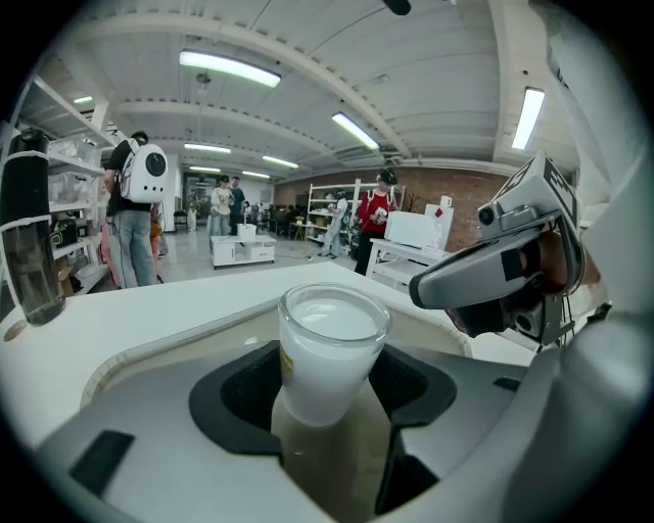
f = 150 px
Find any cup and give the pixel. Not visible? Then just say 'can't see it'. (330, 358)
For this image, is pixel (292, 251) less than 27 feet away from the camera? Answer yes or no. yes
